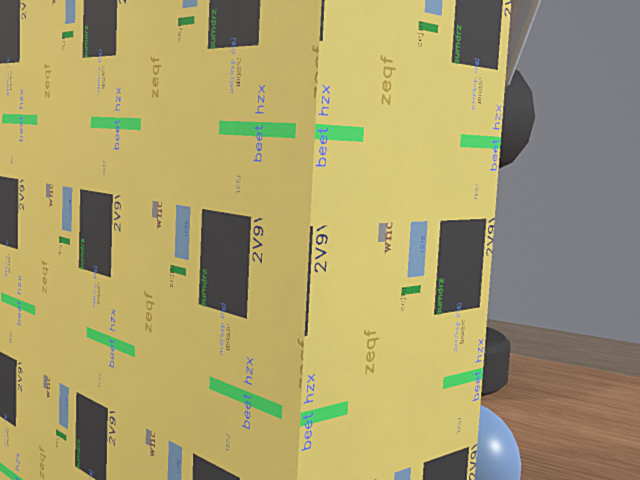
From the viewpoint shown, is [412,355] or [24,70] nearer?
[412,355]

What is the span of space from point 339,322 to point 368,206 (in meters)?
0.022

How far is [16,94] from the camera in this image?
0.760ft

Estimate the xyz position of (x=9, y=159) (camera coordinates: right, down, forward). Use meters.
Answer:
(-0.087, -0.023, 0.237)

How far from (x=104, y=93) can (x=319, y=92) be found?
0.073 m

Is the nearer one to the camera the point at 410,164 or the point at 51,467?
the point at 410,164

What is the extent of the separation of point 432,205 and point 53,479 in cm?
13.0

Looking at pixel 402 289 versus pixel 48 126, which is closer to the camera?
pixel 402 289

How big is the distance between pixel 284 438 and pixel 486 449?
22.5 centimetres

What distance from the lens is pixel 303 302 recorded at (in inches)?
5.87

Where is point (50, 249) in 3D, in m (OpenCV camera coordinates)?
(-0.071, 0.002, 0.221)

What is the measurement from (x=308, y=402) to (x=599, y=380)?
542 millimetres

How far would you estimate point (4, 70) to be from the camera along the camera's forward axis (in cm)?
23.7

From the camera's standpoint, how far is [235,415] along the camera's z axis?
165 mm

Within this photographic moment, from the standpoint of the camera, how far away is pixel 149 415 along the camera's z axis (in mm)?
188

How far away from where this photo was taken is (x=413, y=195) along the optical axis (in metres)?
0.165

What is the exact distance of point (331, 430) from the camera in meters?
0.157

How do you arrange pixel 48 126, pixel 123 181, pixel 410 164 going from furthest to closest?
pixel 48 126, pixel 123 181, pixel 410 164

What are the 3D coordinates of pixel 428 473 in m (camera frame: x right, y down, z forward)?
(0.023, 0.050, 0.180)

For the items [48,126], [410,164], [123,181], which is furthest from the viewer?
[48,126]

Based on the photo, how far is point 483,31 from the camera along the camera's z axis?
17.4cm

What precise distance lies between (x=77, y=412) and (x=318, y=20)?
0.124 m

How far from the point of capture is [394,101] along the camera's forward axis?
0.158 meters
